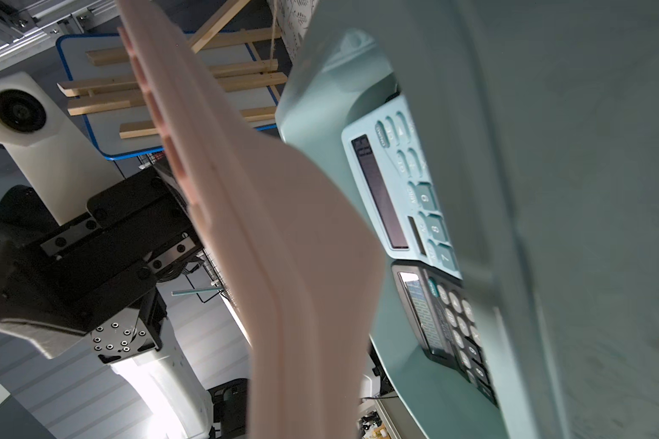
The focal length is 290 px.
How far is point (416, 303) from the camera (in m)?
0.278
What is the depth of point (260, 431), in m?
0.062
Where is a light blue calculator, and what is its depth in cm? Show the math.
Position in the image: (380, 140)
Opposite edges: (371, 112), (419, 260)
Size in pixels = sqrt((419 - 371)^2 + (260 - 112)^2) = 156 px
Physical size ≈ 11.5 cm
Distance = focal length * physical size / size in pixels = 290 * 11.5 / 156 = 21.4 cm
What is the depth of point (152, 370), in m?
0.320
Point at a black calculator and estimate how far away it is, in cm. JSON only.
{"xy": [431, 291], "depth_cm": 24.8}
